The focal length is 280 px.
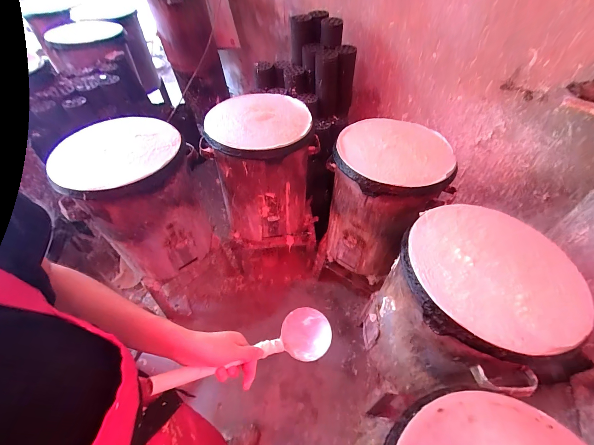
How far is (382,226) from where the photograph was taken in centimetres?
95.7

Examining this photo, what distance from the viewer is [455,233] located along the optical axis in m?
0.688

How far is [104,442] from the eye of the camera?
20.4cm

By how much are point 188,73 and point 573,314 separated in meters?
2.175

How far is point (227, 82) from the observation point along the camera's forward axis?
7.500 feet

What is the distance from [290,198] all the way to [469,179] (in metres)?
0.869

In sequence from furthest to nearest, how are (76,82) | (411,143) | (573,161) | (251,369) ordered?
(76,82), (573,161), (411,143), (251,369)

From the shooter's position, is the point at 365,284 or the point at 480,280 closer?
the point at 480,280

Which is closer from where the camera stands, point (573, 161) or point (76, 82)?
point (573, 161)

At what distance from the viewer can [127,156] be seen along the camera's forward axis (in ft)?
2.814

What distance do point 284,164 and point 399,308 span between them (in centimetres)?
55.7

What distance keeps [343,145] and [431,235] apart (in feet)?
1.357

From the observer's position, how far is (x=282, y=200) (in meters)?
1.166

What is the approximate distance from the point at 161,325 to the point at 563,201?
4.826 feet

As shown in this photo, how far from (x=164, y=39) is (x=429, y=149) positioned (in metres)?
1.883

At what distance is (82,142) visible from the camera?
0.858 m

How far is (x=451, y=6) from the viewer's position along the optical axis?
112.2cm

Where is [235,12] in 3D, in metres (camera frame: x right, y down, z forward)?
(-0.401, -1.375, 1.819)

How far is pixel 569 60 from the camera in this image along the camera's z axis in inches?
36.30

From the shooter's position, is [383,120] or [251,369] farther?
[383,120]

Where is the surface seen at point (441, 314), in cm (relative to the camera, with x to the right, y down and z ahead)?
(29.4, 18.7, 56.6)

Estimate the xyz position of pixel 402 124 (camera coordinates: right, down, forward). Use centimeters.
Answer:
(38.9, -36.2, 102.6)

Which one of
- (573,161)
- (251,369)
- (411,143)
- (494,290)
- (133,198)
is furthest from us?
(573,161)
